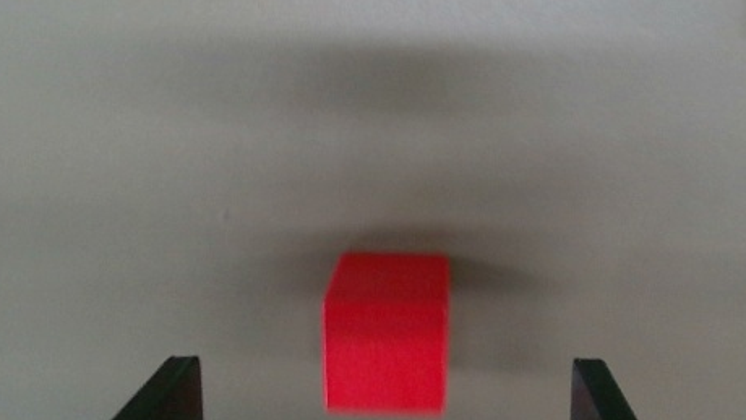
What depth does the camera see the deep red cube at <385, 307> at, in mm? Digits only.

244

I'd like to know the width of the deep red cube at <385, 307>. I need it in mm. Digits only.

48

